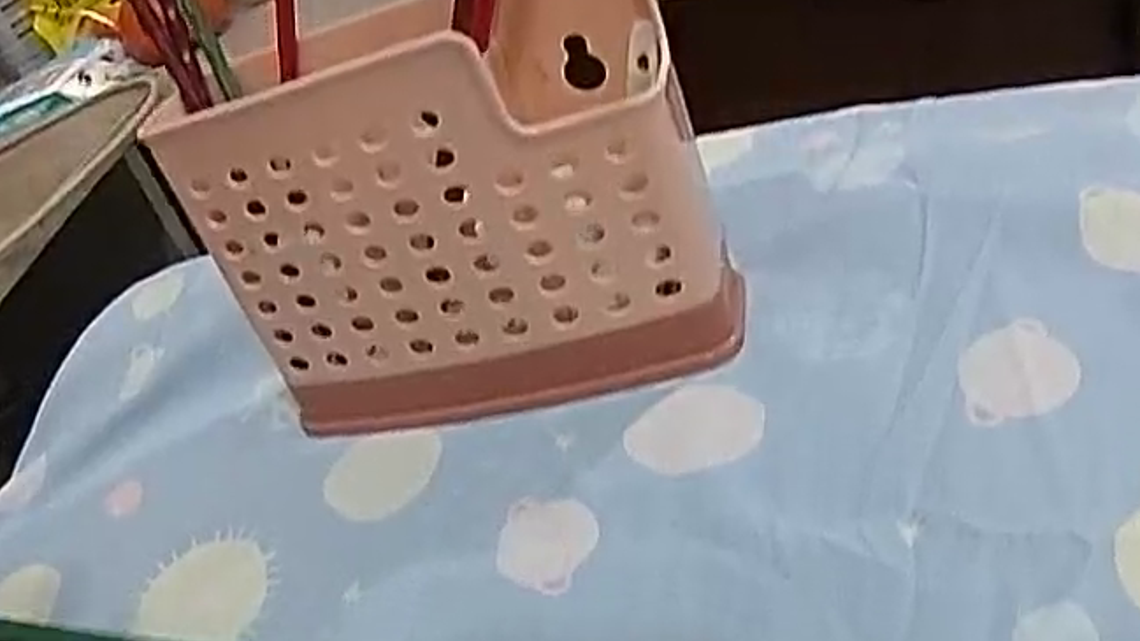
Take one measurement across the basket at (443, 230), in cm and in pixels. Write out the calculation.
Physical size: about 15.9 cm
Edges: (382, 7), (502, 410)
Size in the image = sqrt((502 - 382)^2 + (410 - 7)^2) = 420 px
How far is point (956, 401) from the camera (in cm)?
32.9
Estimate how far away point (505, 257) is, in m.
0.370
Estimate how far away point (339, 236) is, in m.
0.375
